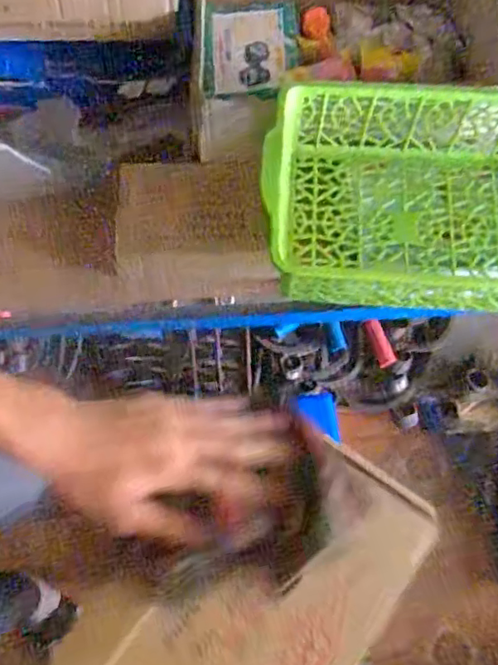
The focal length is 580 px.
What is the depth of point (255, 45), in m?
0.726
